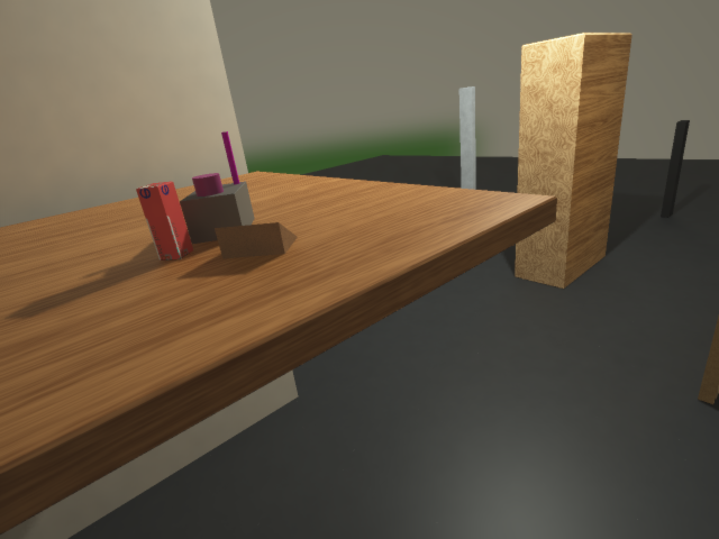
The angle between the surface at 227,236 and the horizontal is 90 deg.
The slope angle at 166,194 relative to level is 89 deg.
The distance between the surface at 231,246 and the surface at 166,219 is 67 mm.
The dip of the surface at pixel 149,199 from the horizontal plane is 90 deg.
